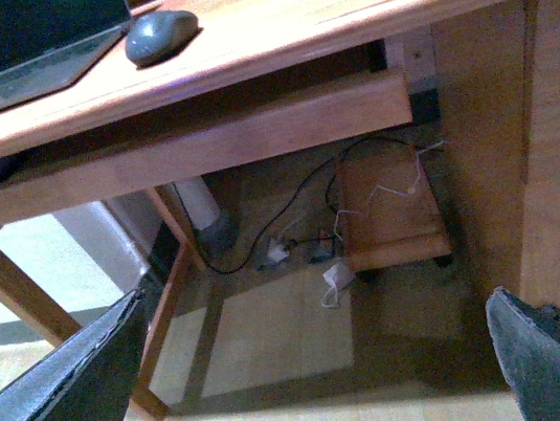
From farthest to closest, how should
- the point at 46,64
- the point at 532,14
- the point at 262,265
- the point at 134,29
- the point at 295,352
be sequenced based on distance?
the point at 262,265 → the point at 295,352 → the point at 46,64 → the point at 134,29 → the point at 532,14

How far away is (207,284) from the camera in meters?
1.35

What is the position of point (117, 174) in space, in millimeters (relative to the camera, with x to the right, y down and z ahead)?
(-172, -38, 442)

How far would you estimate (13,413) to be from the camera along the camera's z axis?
2.46 inches

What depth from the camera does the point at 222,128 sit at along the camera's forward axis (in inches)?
15.58

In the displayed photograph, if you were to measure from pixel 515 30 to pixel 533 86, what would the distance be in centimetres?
5.1

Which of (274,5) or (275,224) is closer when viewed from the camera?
(274,5)

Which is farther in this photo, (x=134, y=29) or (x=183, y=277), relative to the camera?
(x=183, y=277)

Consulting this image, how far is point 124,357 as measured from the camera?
0.09 m

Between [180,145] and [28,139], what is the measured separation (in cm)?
15.1

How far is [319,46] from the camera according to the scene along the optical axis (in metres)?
0.33

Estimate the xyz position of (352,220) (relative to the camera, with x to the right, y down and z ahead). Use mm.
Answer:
(203, 28, 1175)

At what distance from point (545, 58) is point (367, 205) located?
868mm

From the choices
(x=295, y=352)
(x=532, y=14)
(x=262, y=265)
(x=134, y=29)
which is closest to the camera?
(x=532, y=14)

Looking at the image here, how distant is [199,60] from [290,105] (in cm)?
8.9

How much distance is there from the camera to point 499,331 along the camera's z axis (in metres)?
0.10

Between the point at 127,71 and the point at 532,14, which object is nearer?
the point at 532,14

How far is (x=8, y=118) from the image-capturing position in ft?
1.49

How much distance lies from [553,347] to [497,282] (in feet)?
2.28

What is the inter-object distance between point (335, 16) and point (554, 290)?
454mm

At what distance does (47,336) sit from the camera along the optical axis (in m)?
0.70

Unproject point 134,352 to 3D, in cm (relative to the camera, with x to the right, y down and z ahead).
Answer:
(-3.2, 3.1, 9.2)

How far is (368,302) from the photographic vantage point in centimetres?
107.7
